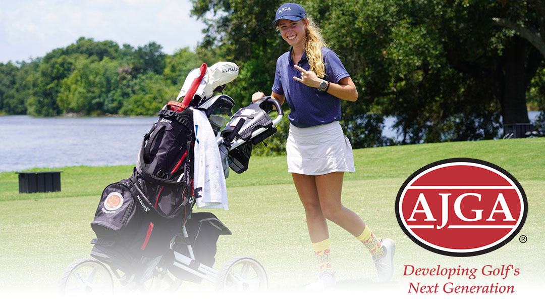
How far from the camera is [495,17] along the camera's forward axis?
22.4m

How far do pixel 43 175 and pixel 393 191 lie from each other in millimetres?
8312

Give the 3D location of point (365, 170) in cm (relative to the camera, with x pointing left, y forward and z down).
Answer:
(-254, 1622, 46)

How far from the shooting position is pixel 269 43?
31250mm

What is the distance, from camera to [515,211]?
475 cm

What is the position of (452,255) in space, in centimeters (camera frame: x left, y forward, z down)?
(-141, 466, 80)

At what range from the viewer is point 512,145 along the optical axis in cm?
1722

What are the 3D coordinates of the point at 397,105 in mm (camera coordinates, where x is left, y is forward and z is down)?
(-6091, 28922, -2316)

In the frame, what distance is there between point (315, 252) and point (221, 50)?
1212 inches

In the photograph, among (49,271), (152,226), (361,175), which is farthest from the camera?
(361,175)

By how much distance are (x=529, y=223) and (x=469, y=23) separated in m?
17.2

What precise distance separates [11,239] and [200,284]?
348 cm

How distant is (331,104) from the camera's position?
4.45 meters

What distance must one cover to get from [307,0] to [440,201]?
21.1m

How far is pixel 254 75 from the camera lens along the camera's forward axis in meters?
31.6

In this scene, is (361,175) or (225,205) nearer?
(225,205)

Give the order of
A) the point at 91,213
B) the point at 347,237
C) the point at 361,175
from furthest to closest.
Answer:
1. the point at 361,175
2. the point at 91,213
3. the point at 347,237

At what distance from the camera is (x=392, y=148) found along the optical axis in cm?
1998

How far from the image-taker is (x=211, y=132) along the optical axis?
4.11 meters

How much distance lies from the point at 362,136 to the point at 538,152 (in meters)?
12.2

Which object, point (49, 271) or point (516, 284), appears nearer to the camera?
point (516, 284)

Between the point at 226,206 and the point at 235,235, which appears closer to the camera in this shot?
the point at 226,206

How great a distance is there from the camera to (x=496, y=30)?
2281 cm
